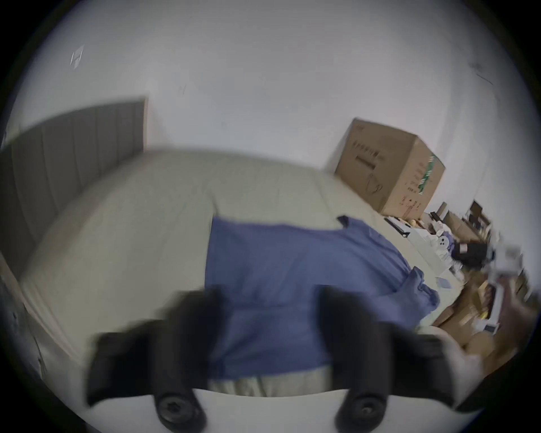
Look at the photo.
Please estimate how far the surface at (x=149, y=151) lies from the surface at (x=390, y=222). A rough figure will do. 169 cm
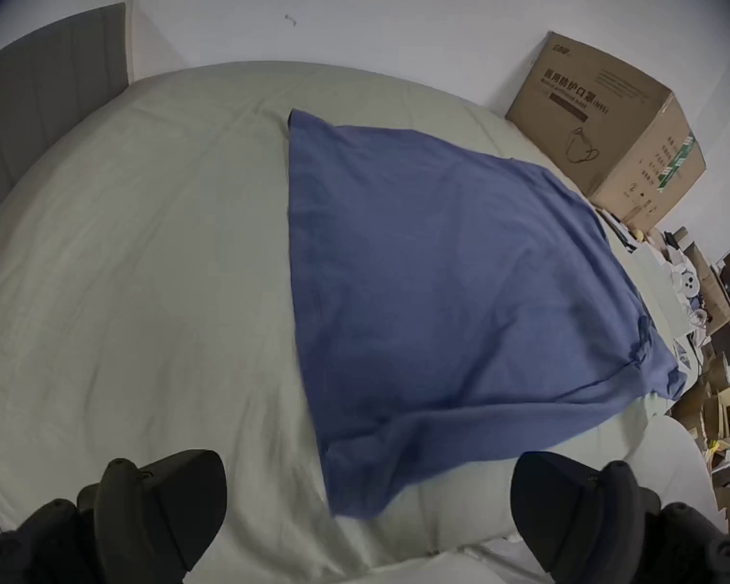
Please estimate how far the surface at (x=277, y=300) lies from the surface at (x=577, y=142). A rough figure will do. 102 cm
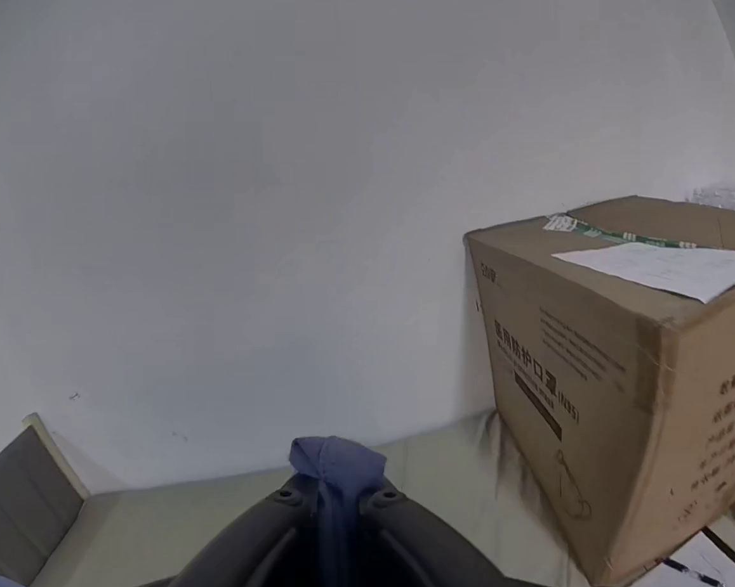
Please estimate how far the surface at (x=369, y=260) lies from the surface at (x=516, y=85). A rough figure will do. 58 cm
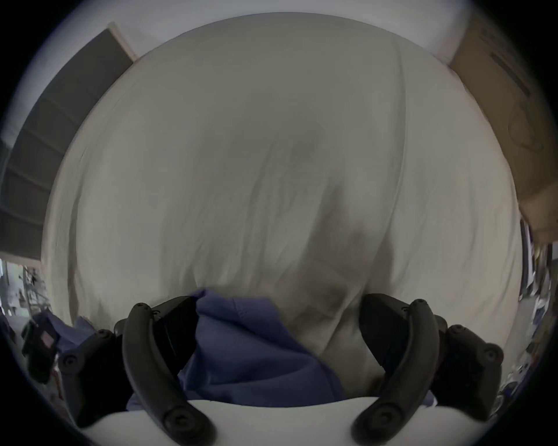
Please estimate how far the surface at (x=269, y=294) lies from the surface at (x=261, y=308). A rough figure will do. 1 cm
